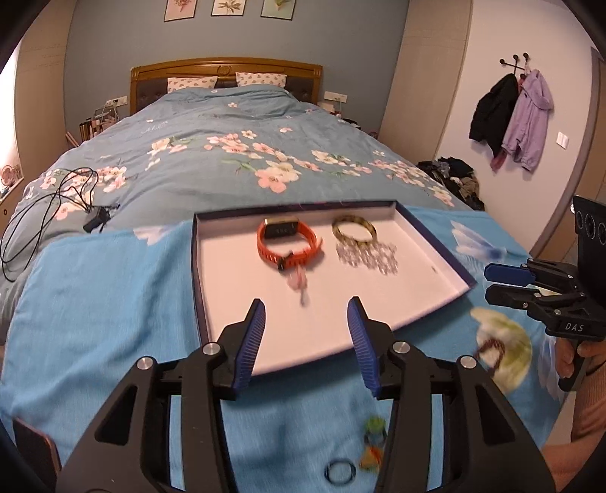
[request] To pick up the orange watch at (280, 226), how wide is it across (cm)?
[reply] about 6.8cm
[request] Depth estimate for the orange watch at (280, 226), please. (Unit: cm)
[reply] about 26.6cm
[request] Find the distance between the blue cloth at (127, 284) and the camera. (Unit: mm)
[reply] about 181mm
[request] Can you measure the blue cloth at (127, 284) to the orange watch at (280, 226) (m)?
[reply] about 0.183m
